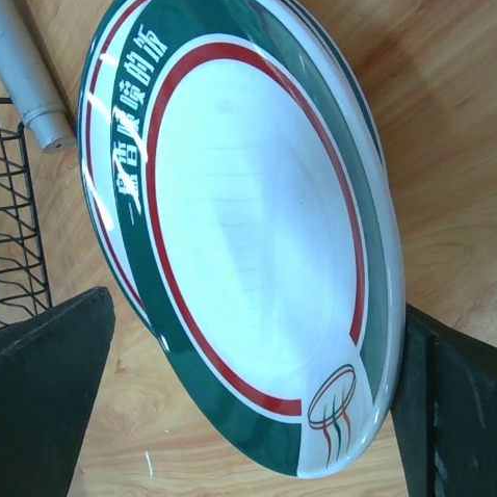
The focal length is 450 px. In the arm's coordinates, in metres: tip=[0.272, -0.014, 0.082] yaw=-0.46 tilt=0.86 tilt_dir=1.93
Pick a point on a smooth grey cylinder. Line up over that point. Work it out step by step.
Smooth grey cylinder: at (16, 66)
Where the gripper would land: (347, 246)
Error right in the image ≈ -0.248 m
Error up in the image ≈ 0.085 m
Image right, in the arm's axes = (cos(yaw), sin(yaw)) = (cos(-0.46), sin(-0.46)) = (0.896, -0.444)
Image up, in the arm's axes = (-sin(yaw), cos(yaw)) = (0.444, 0.896)
Move = error right × image right + error up × image up = -0.248 × (0.896, -0.444) + 0.085 × (0.444, 0.896) = (-0.184, 0.186) m
New position = tip + move = (0.272, -0.014) + (-0.184, 0.186) = (0.088, 0.172) m
Length of the move = √((-0.184)² + 0.186²) = 0.262 m
Lined up to begin with (within 0.02 m)? 0.262 ≥ 0.02, so no
